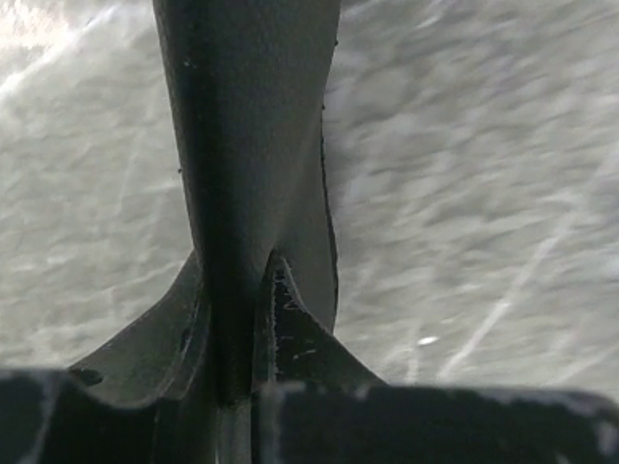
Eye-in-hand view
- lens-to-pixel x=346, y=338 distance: 31.6 cm
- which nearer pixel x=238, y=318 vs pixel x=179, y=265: pixel x=238, y=318
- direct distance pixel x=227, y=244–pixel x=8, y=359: 21.6 cm
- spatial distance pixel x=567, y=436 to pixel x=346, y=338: 28.5 cm
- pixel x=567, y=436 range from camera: 3.3 cm
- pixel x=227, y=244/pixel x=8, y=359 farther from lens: pixel x=8, y=359
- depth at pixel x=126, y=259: 25.9 cm
